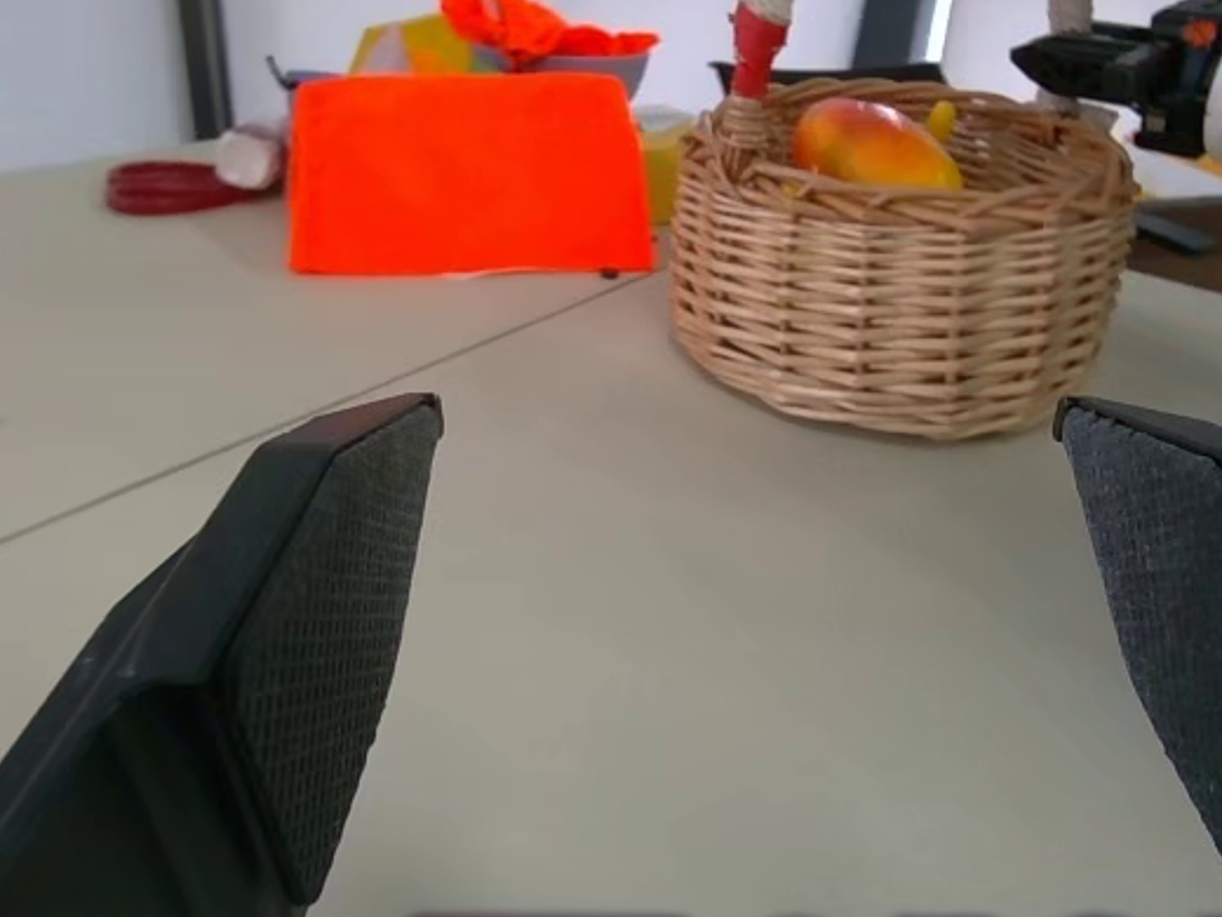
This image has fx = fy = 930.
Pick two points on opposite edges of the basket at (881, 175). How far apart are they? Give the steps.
Real span ≈ 18.4 cm
Edges: (714, 111), (1122, 268)
Span in the image = √((1122 − 714)² + (268 − 111)²) = 437 px
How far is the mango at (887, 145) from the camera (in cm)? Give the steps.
Real span ≈ 7.1 cm
Edges: (794, 131), (950, 156)
Span in the image = √((950 − 794)² + (156 − 131)²) = 158 px
Distance from the camera = focal length × real span ÷ span in the image = 930 × 7.1 ÷ 158 = 41.8 cm
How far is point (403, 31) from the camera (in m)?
0.657
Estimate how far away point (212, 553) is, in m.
0.065
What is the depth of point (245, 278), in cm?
47.1
